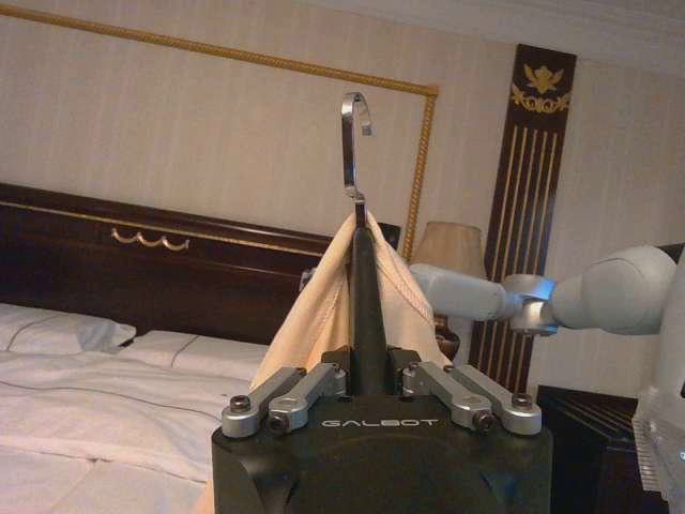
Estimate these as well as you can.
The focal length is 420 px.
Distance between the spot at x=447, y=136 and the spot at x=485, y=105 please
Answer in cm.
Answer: 24.8 cm
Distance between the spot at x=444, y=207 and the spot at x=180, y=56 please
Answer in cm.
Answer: 144.3 cm
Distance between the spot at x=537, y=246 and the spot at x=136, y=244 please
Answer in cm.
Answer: 189.3 cm
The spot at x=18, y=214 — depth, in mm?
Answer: That's 1860 mm.
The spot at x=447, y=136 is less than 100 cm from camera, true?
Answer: Nope
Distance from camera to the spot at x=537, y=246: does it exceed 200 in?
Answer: Nope
